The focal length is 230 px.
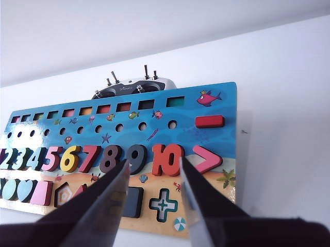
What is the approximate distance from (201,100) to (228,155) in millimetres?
80

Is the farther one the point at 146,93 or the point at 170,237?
the point at 146,93

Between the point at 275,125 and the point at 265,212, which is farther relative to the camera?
the point at 275,125

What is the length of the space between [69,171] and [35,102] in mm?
439

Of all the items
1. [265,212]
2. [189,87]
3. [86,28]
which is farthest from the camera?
[86,28]

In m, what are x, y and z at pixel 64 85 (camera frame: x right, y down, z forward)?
(-0.307, -0.108, 0.696)

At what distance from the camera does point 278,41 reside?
460 mm

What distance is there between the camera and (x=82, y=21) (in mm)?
620

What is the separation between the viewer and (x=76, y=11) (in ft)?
1.97

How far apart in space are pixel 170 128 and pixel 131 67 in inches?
15.29

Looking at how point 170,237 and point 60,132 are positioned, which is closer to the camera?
point 170,237

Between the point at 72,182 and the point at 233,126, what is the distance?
237 millimetres

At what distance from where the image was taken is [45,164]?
37.1cm

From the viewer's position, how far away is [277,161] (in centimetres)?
28.0

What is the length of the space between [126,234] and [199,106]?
7.40 inches

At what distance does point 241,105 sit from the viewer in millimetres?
371

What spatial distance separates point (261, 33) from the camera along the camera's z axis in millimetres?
505

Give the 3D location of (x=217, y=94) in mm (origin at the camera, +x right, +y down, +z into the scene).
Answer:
(62, -35, 293)

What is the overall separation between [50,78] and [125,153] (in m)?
0.59

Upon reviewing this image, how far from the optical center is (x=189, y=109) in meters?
0.30

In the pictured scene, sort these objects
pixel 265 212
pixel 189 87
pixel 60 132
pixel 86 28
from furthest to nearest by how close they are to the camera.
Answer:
pixel 86 28 → pixel 60 132 → pixel 189 87 → pixel 265 212

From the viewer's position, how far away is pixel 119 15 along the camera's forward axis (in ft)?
1.93

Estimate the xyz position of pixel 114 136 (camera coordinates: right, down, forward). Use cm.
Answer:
(-7.7, 2.0, 33.7)
